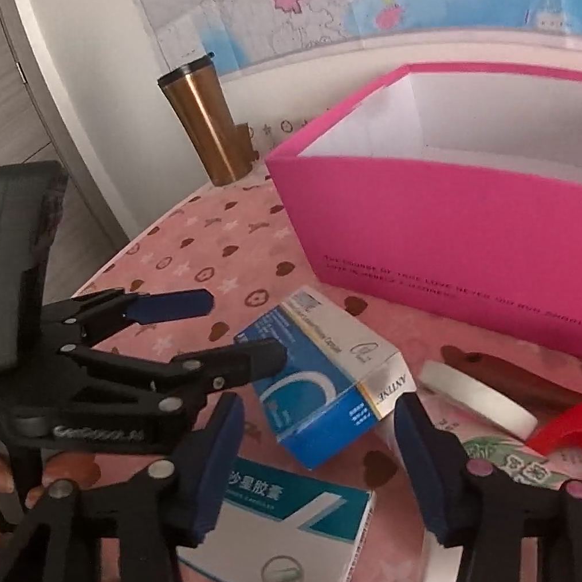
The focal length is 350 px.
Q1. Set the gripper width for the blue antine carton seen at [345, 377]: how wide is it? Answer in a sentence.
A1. I'd put it at 5.8 centimeters.

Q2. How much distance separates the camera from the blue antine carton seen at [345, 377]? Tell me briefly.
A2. Somewhere near 13.7 centimeters.

